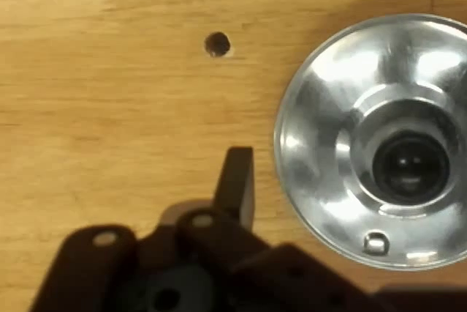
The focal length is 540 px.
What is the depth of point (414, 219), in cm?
19.4
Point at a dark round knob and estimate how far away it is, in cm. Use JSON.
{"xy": [411, 162], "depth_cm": 17.8}
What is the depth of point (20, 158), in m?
0.220
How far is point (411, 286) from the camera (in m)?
0.215
